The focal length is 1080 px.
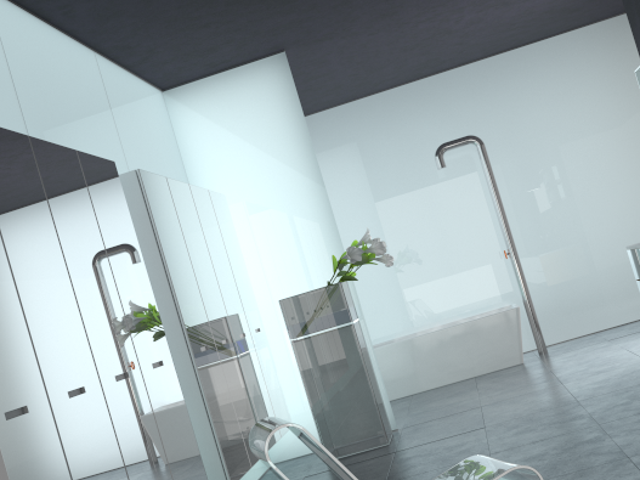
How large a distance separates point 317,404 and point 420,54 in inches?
191

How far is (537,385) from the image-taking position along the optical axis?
409 inches

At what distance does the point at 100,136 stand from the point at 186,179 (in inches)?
96.4

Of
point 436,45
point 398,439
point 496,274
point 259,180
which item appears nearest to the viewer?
point 398,439

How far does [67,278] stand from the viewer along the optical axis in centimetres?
526

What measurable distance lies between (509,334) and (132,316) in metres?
7.38

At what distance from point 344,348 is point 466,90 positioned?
5.61 metres

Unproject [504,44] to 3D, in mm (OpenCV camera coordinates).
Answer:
(2290, -2422, 13469)

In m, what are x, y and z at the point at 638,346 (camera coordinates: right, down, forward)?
(3.27, 1.10, 11.07)

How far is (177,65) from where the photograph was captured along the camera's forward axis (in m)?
9.76

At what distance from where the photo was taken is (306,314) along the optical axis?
31.2 feet

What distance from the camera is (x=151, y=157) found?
931cm

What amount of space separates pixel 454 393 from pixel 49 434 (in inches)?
306

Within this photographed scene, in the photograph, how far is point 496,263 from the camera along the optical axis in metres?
13.9

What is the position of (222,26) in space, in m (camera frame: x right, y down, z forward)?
(-0.80, -1.76, 8.96)

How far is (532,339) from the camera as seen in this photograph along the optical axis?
13.8 m

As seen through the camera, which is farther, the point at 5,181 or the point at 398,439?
the point at 398,439

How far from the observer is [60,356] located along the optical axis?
4.87 metres

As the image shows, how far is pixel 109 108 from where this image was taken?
849 cm

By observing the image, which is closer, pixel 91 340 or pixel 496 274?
pixel 91 340

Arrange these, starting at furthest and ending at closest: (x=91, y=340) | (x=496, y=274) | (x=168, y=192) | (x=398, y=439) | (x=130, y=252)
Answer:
1. (x=496, y=274)
2. (x=398, y=439)
3. (x=168, y=192)
4. (x=130, y=252)
5. (x=91, y=340)

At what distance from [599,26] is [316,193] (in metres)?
5.47
